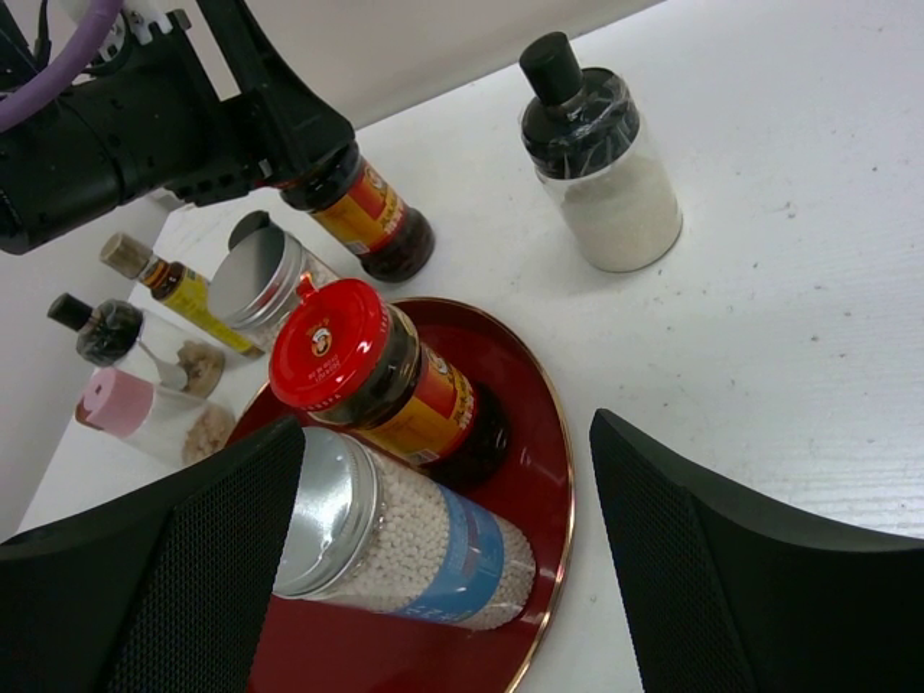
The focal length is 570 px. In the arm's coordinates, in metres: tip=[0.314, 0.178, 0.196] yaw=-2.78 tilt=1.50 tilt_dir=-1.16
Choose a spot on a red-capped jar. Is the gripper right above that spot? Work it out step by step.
Red-capped jar: at (351, 361)
Going straight down, the gripper lands at: (646, 568)
Gap right in the picture ≈ -0.071 m
Gap up in the picture ≈ 0.066 m
Picture right, in the arm's axes = (cos(yaw), sin(yaw)) = (cos(-2.78), sin(-2.78)) = (-0.935, -0.354)
Picture up, in the arm's axes = (-sin(yaw), cos(yaw)) = (0.354, -0.935)
Move = gap right * picture right + gap up * picture up = -0.071 * (-0.935, -0.354) + 0.066 * (0.354, -0.935) = (0.090, -0.037) m
Goal = tip + move = (0.314, 0.178) + (0.090, -0.037) = (0.404, 0.141) m
Length of the move = sqrt(0.090^2 + (-0.037)^2) = 0.097 m
Lined up (within 0.02 m)? 0.097 >= 0.02, so no
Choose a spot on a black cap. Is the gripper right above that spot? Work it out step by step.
Black cap: at (550, 65)
Going straight down, the gripper lands at: (646, 568)
Gap right in the picture ≈ 0.036 m (measured in the arm's xy plane; from this camera angle, the point appears left of the landing spot)
Gap up in the picture ≈ 0.188 m
Picture right, in the arm's axes = (cos(yaw), sin(yaw)) = (cos(-2.78), sin(-2.78)) = (-0.935, -0.354)
Picture up, in the arm's axes = (-sin(yaw), cos(yaw)) = (0.354, -0.935)
Move = gap right * picture right + gap up * picture up = 0.036 * (-0.935, -0.354) + 0.188 * (0.354, -0.935) = (0.033, -0.189) m
Goal = tip + move = (0.314, 0.178) + (0.033, -0.189) = (0.347, -0.011) m
Length of the move = sqrt(0.033^2 + (-0.189)^2) = 0.192 m
Lined up (within 0.02 m)? 0.192 >= 0.02, so no
